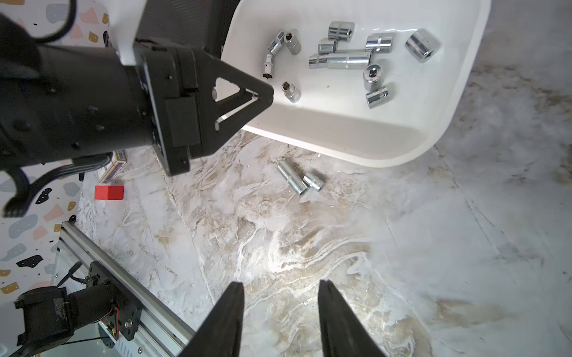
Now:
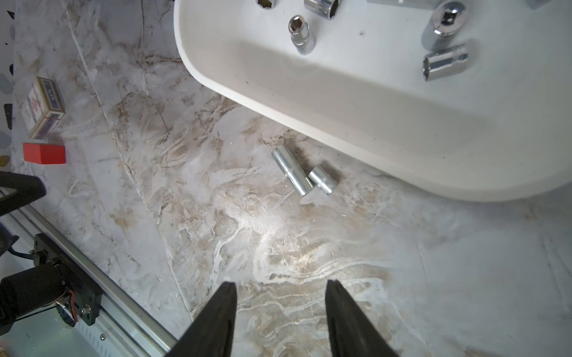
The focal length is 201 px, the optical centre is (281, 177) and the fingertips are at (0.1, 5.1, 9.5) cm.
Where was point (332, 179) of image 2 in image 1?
[319, 179]
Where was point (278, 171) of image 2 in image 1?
[282, 180]
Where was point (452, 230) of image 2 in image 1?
[407, 204]
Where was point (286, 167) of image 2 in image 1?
[287, 176]
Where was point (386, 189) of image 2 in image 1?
[358, 182]
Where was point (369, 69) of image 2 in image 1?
[335, 106]
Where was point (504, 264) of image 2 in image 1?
[447, 224]
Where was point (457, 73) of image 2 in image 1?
[387, 102]
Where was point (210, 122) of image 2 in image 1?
[234, 154]
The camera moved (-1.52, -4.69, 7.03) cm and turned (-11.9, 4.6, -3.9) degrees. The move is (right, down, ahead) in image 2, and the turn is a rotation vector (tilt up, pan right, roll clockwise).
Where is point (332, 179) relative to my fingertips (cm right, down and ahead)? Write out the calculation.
Same point in image 1: (319, 179)
Lens distortion: small
With the camera's turn undone = (319, 179) rotated by (11.9, -4.6, 3.9) degrees = (304, 139)
Disparity in y = 139 − 179 = -40 px
Pixels from centre = 139 − 177 = -38 px
Depth = (focal length × move down − pixels from centre × move ahead) ÷ disparity = (201 × (-4.69) − (-38) × 7.03) ÷ (-40) = (-942.69 − (-267.14)) ÷ (-40) = -675.55 ÷ (-40) = 16.9 cm
Right of the camera = (x − centre x) × depth ÷ focal length = (332 − 281) × 16.9 ÷ 201 = 4.3 cm
Down from the camera = (y − centre y) × depth ÷ focal length = (179 − 177) × 16.9 ÷ 201 = 0.2 cm
Offset = (right, down, depth) − fingertips = (4.3, 0.2, 16.9) − (0.1, 5.1, 9.5) = (4.2, -4.9, 7.4) cm
Is that point where the fingertips would close? no
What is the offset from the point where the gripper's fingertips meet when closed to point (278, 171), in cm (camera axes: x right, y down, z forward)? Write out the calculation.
Same point in image 1: (282, 180)
Lens distortion: small
With the camera's turn undone = (282, 180) rotated by (11.9, -4.6, 3.9) degrees = (267, 137)
Disparity in y = 137 − 171 = -34 px
Pixels from centre = 137 − 177 = -40 px
Depth = (focal length × move down − pixels from centre × move ahead) ÷ disparity = (201 × (-4.69) − (-40) × 7.03) ÷ (-34) = (-942.69 − (-281.2)) ÷ (-34) = -661.49 ÷ (-34) = 19.5 cm
Right of the camera = (x − centre x) × depth ÷ focal length = (278 − 281) × 19.5 ÷ 201 = -0.3 cm
Down from the camera = (y − centre y) × depth ÷ focal length = (171 − 177) × 19.5 ÷ 201 = -0.6 cm
Offset = (right, down, depth) − fingertips = (-0.3, -0.6, 19.5) − (0.1, 5.1, 9.5) = (-0.4, -5.7, 10.0) cm
Is that point where the fingertips would close? no
